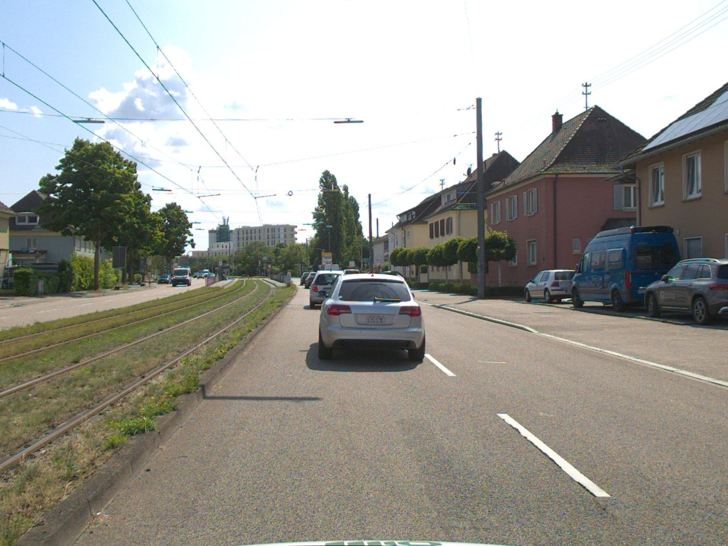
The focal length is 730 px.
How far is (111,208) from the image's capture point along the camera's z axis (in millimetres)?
58403

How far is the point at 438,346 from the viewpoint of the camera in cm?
1525

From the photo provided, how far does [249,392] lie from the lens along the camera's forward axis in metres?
9.21

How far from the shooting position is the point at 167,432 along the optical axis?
6.56m

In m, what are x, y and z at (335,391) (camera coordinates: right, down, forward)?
(-0.37, 1.44, 9.33)

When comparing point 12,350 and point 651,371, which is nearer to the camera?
point 651,371

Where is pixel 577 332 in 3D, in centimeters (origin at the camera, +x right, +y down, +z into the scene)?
(543, 144, 1888)

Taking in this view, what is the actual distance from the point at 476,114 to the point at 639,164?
13.4m

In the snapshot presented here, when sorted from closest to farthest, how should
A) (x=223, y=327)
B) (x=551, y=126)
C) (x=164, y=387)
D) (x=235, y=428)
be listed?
(x=235, y=428) → (x=164, y=387) → (x=223, y=327) → (x=551, y=126)

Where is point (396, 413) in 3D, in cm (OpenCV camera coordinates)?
(35, 146, 802)

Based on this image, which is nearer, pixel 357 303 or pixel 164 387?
pixel 164 387

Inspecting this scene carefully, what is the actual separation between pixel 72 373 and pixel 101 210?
176 feet

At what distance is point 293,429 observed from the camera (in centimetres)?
723

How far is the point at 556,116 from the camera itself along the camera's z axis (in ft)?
168

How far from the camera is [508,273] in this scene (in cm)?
4976

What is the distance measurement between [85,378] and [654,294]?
17730 mm

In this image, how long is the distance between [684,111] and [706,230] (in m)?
6.38

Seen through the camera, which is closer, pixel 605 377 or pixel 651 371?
pixel 605 377

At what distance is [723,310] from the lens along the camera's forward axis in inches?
774

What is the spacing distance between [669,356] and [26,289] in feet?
159

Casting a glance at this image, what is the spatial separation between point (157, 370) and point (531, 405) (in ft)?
18.7

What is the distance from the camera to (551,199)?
42.2 m

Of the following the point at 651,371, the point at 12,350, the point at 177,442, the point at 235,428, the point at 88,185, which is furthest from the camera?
the point at 88,185
